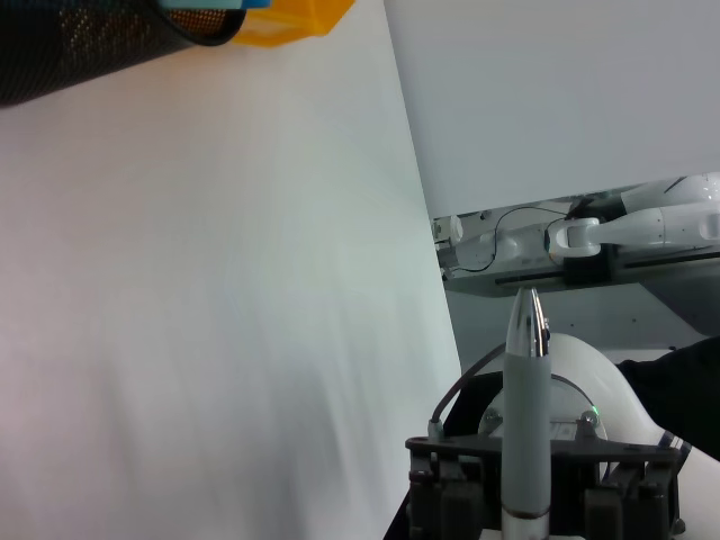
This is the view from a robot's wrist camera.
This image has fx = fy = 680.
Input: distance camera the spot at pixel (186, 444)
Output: Somewhere near 35.4 centimeters.
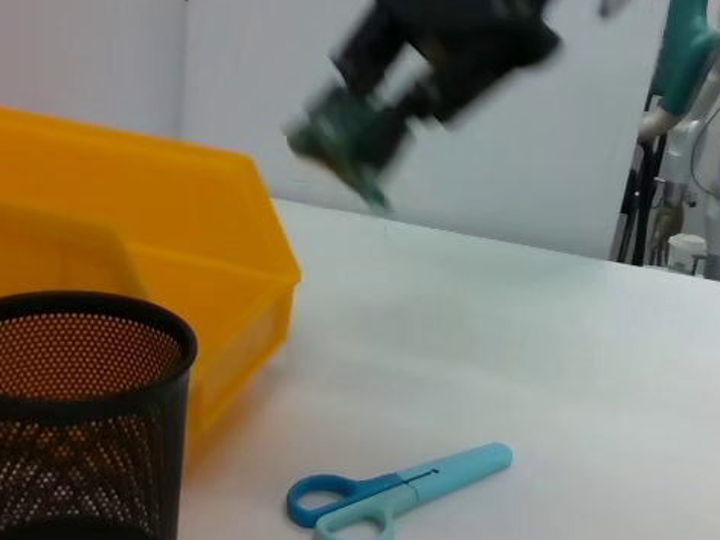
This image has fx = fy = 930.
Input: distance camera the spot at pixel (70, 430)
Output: Somewhere near 27.5 centimeters.
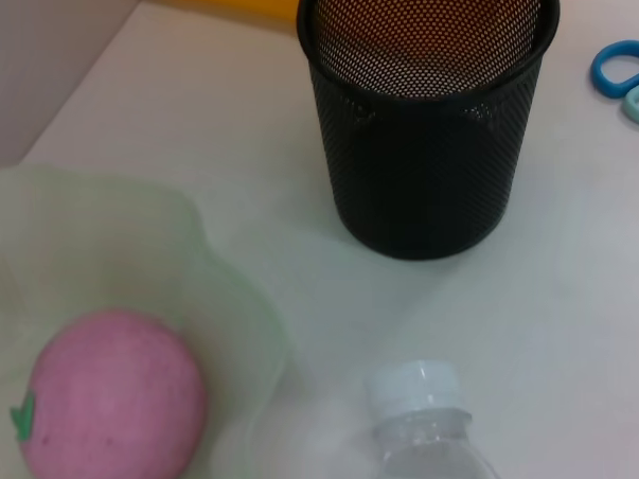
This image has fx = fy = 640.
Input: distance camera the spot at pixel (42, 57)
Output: Somewhere near 33.2 centimeters.
